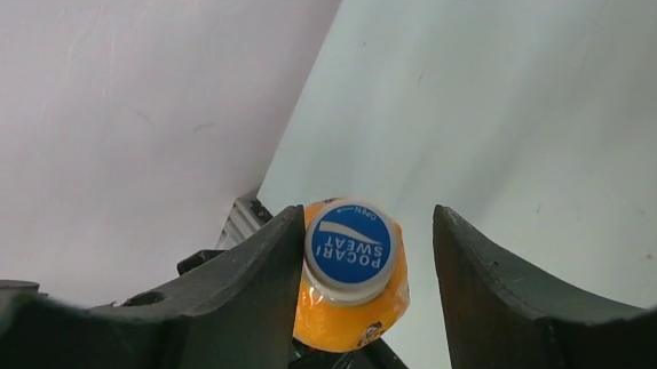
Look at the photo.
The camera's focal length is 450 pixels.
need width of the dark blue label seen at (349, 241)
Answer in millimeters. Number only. 25
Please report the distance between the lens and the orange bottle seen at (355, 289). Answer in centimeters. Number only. 14.4
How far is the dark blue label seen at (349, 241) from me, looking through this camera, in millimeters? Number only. 147
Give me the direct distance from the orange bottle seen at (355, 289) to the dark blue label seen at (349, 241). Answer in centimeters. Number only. 1.5
